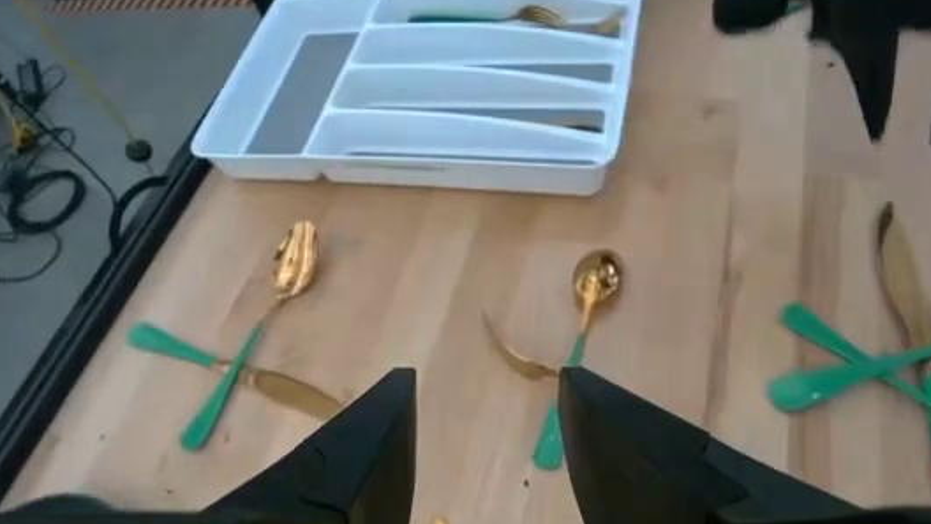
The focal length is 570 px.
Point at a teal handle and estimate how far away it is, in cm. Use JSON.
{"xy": [194, 436], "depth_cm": 43.2}
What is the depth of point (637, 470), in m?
0.074
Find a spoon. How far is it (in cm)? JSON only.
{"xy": [297, 256], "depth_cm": 47.0}
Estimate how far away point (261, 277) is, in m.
0.497
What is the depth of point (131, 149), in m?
1.503
